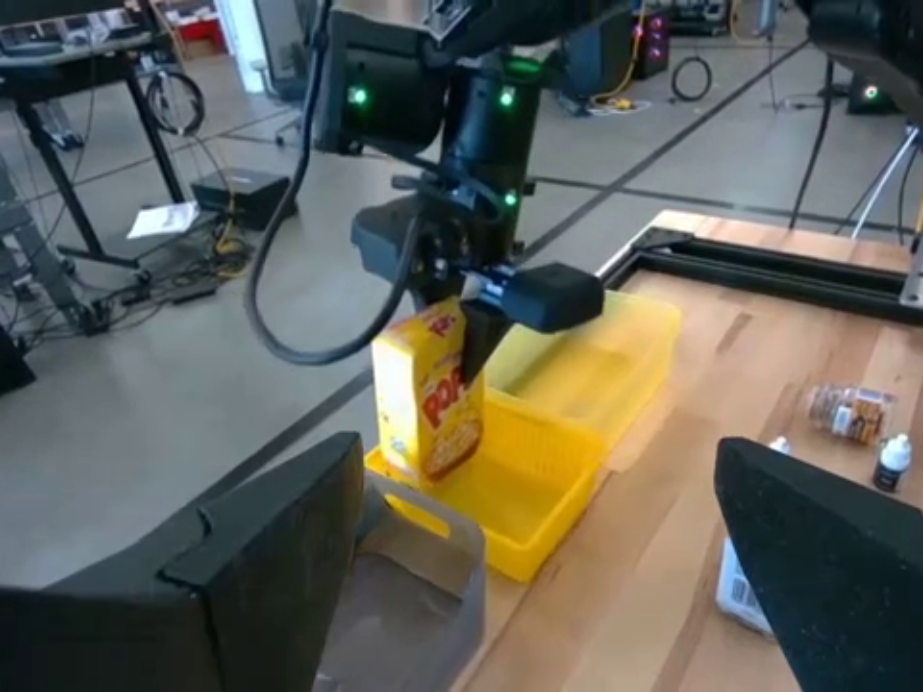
<question>If the gripper slid straight sideways into the white lid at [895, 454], which side of the white lid, as the camera sees it, would take the hit, right or left?
A: right
B: left</question>
<answer>B</answer>
<question>Suppose the planner flips the frame vertically. Which side, left or right, holds the white lid?
A: right
B: left</question>
<answer>A</answer>
